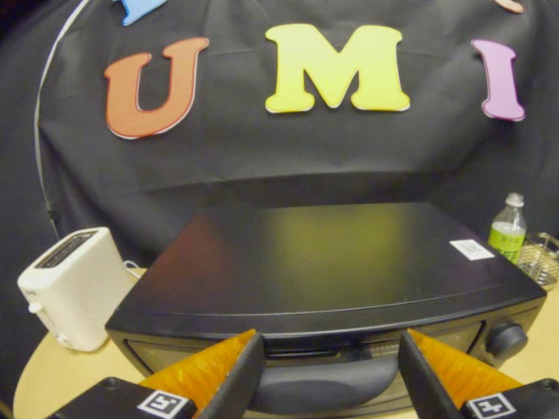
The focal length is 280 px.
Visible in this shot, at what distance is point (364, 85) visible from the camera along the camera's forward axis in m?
0.578

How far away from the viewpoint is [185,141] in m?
0.626

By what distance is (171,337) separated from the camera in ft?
0.458

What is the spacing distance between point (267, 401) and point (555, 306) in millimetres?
511

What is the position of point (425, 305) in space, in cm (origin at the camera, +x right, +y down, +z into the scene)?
(8.6, 6.5, 14.0)

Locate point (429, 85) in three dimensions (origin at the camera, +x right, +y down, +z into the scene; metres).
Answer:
(0.349, -0.376, 0.554)

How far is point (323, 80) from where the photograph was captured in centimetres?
58.5

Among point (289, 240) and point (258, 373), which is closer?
point (258, 373)

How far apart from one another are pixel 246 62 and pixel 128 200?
19.13 inches

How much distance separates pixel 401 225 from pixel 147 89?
69.5 cm

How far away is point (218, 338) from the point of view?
136mm

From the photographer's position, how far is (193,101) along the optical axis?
60.4 centimetres

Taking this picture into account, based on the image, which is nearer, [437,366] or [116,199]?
[437,366]

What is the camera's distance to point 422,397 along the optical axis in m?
0.075

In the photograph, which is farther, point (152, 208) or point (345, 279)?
point (152, 208)

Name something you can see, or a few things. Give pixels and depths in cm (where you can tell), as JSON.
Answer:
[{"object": "green bottle", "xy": [508, 228], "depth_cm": 30.9}, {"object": "white slot toaster", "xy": [74, 285]}, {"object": "black toaster oven", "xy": [328, 272], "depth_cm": 18.9}, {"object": "round knob", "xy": [506, 339], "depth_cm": 12.3}]

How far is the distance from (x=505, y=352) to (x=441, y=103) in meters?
0.656

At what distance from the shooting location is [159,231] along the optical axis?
67.8cm
